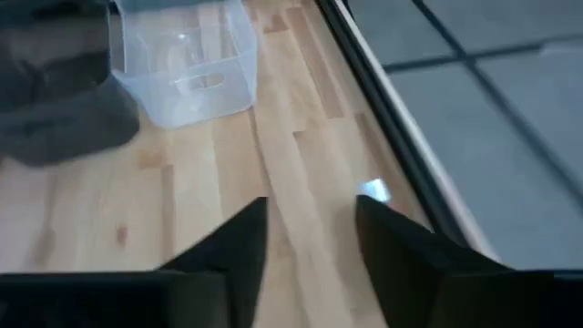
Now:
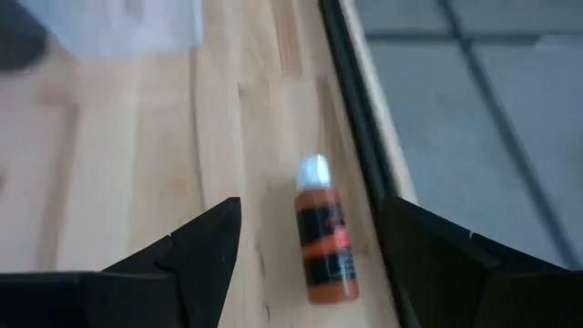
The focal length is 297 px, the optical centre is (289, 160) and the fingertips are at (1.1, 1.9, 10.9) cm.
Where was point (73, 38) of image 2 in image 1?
[159, 113]
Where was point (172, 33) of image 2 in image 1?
[232, 97]
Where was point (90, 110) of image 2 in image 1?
[180, 167]
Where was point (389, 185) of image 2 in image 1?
[441, 200]
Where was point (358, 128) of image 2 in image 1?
[402, 153]
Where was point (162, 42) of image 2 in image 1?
[225, 106]
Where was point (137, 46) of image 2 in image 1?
[207, 112]
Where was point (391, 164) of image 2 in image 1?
[438, 181]
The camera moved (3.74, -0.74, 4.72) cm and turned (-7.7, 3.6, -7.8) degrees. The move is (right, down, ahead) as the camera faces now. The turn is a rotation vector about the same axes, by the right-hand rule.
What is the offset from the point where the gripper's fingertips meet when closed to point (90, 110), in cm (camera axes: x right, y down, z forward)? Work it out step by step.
In image 1: (180, 167)
Lens distortion: small
Corrected for the turn = (180, 167) rotated by (7.7, -3.6, 7.8) degrees = (160, 110)
Parallax in x = 160 - 90 = 70 px
Pixels from centre = 160 - 289 = -129 px
Depth = (focal length * move right - pixels from centre * move ahead) / parallax = (297 * 3.74 - (-129) * 4.72) / 70 = (1110.78 - (-608.88)) / 70 = 1719.66 / 70 = 24.6 cm
Right of the camera ~ -16.7 cm
Down from the camera ~ -4.2 cm
From the fingertips = (right, down, depth) - fingertips = (-16.7, -4.2, 24.6) - (1.1, 1.9, 10.9) = (-17.8, -6.1, 13.7) cm
Is that point where the fingertips would close? no
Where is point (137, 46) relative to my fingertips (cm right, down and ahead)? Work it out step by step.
In image 1: (207, 112)
Lens distortion: small
Corrected for the turn = (207, 112) rotated by (7.7, -3.6, 7.8) degrees = (194, 56)
Parallax in x = 194 - 137 = 57 px
Pixels from centre = 194 - 289 = -95 px
Depth = (focal length * move right - pixels from centre * move ahead) / parallax = (297 * 3.74 - (-95) * 4.72) / 57 = (1110.78 - (-448.4)) / 57 = 1559.18 / 57 = 27.4 cm
Right of the camera ~ -14.2 cm
Down from the camera ~ -10.7 cm
From the fingertips = (right, down, depth) - fingertips = (-14.2, -10.7, 27.4) - (1.1, 1.9, 10.9) = (-15.3, -12.6, 16.5) cm
Is that point where the fingertips would close? no
